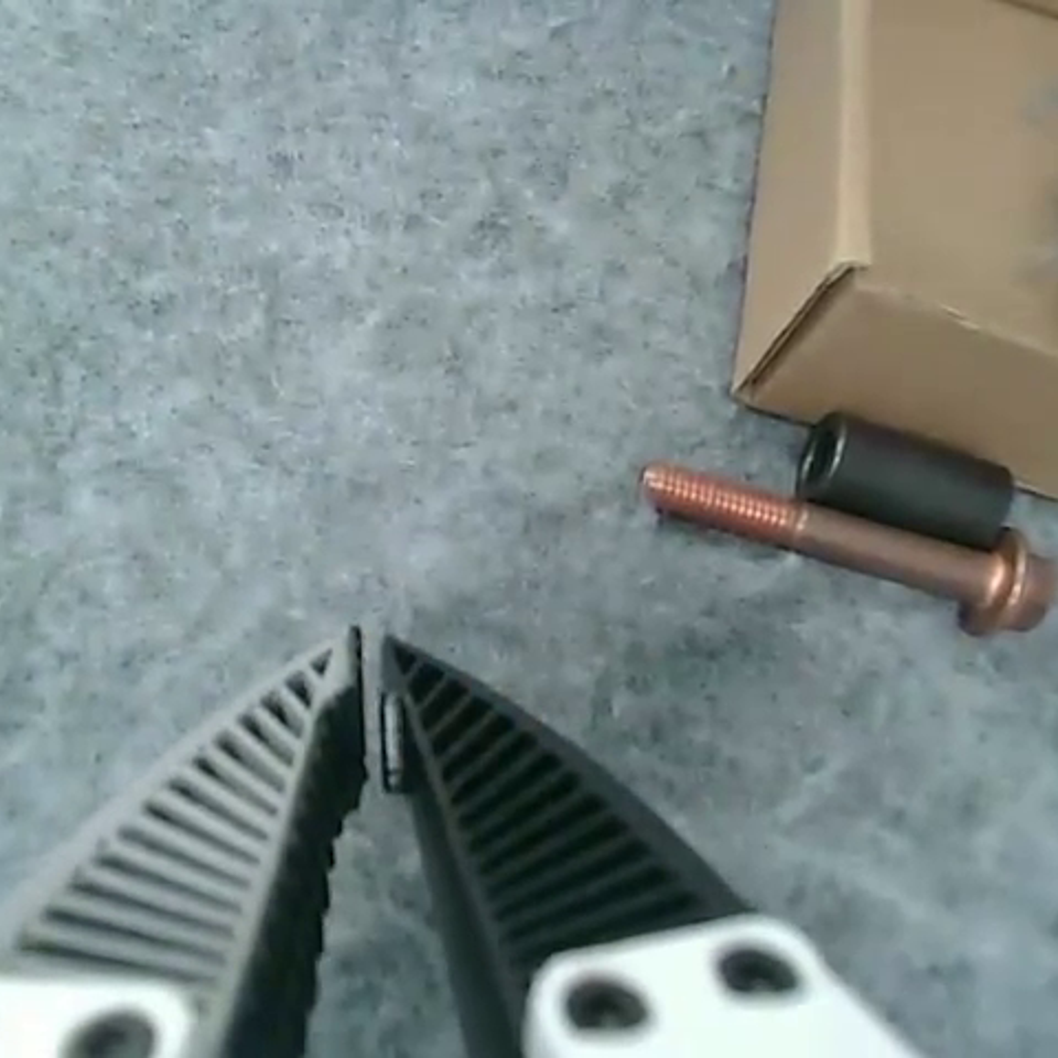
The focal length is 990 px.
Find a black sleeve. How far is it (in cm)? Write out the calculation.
Location: (904, 479)
Edge pixels: (893, 528), (920, 440)
Size in the image = sqrt((920 - 893)^2 + (528 - 440)^2) = 92 px
Actual size ≈ 1.8 cm
Distance from the camera = focal length * actual size / size in the image = 990 * 1.8 / 92 = 19.4 cm
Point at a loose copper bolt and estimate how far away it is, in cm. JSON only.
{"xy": [834, 536], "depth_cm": 19.0}
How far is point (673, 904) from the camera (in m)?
0.084
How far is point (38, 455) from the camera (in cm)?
17.9
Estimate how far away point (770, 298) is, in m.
0.205
